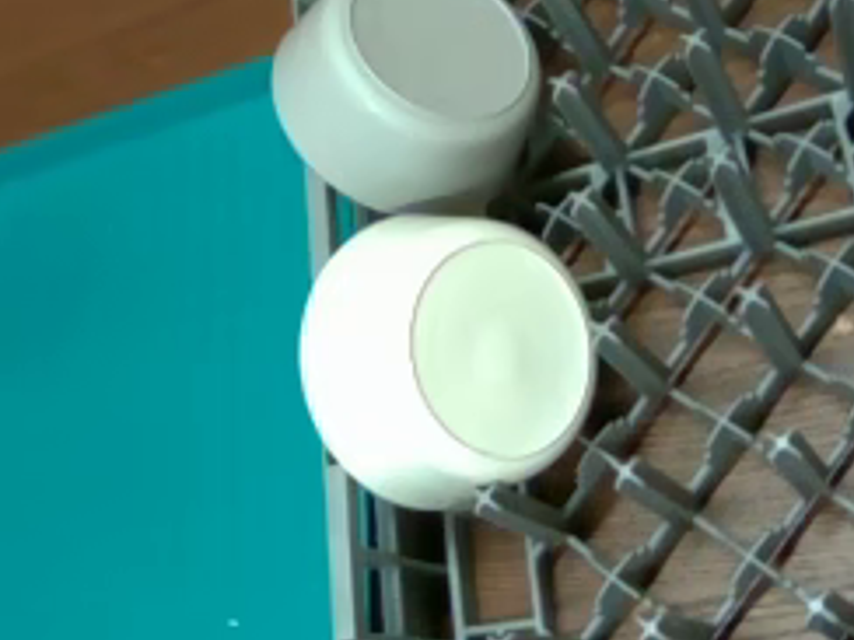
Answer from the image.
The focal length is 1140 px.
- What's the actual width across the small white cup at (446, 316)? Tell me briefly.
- 11.0 cm
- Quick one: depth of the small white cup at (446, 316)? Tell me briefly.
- Somewhere near 40.9 cm.
